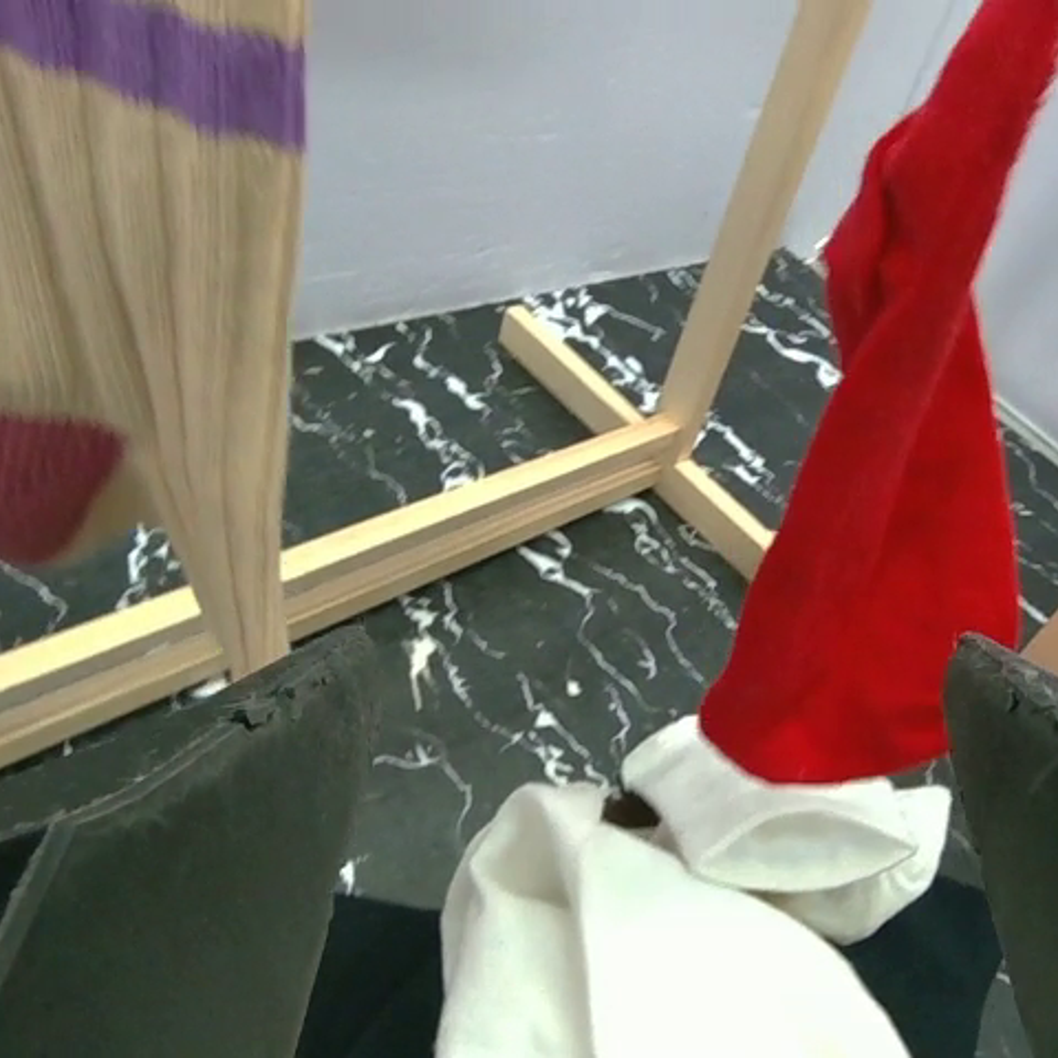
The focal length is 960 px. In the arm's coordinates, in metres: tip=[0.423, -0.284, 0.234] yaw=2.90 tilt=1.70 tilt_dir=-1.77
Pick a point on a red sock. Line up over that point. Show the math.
Red sock: at (889, 563)
Spot straight below the gripper: (496, 1022)
Error right in the picture: about 0.058 m
Error up in the picture: about 0.053 m
Picture right, in the arm's axes = (cos(yaw), sin(yaw)) = (cos(2.90), sin(2.90)) = (-0.971, 0.239)
Picture up, in the arm's axes = (-sin(yaw), cos(yaw)) = (-0.239, -0.971)
Move = error right * picture right + error up * picture up = 0.058 * (-0.971, 0.239) + 0.053 * (-0.239, -0.971) = (-0.069, -0.038) m
Goal = tip + move = (0.423, -0.284) + (-0.069, -0.038) = (0.354, -0.322) m
Distance to move = sqrt((-0.069)^2 + (-0.038)^2) = 0.079 m
Lined up to begin with (within 0.02 m)? 0.079 >= 0.02, so no
